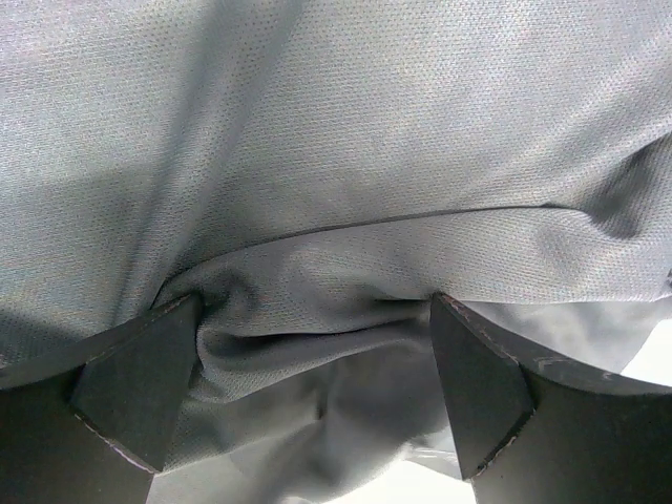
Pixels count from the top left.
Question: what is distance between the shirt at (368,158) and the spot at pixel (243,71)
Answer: 4.9 centimetres

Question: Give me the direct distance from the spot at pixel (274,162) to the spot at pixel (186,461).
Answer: 12.6 centimetres

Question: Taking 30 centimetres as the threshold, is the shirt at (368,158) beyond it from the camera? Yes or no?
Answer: no

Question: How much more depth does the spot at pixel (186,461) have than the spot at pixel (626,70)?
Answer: 2.3 centimetres

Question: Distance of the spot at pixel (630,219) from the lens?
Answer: 15.5 centimetres

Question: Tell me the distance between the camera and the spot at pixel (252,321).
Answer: 15.5 centimetres

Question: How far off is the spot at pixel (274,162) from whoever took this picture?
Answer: 13.7 centimetres

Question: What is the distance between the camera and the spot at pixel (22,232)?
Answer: 12.4 centimetres

